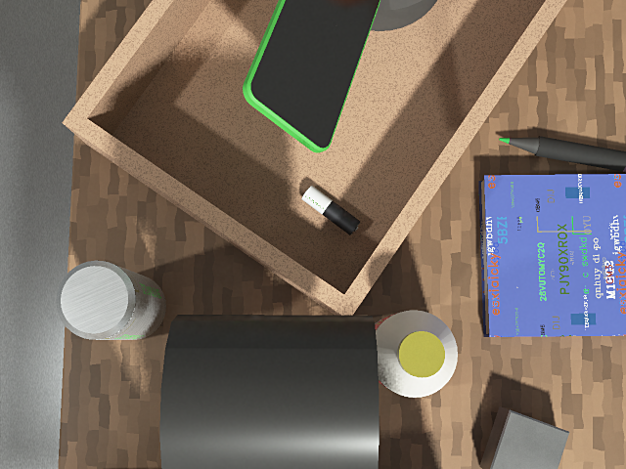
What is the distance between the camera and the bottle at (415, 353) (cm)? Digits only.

58

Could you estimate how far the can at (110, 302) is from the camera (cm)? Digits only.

59

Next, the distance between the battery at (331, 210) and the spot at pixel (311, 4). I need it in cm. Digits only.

16

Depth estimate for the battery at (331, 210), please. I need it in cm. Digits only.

72

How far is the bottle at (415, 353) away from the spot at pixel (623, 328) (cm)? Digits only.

22

